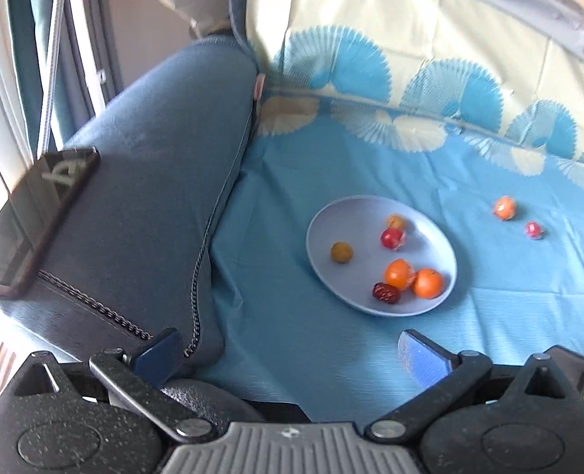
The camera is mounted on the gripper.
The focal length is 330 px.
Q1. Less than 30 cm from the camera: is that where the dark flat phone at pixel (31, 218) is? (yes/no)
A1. yes

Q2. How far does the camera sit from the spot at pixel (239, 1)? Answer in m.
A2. Close to 0.560 m.

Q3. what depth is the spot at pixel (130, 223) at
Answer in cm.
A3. 24.9 cm.

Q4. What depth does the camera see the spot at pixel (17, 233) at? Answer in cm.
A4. The camera is 18.8 cm from the spot at pixel (17, 233).

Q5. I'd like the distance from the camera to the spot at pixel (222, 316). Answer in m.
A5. 0.325 m from the camera.

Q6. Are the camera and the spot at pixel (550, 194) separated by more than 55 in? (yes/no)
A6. no

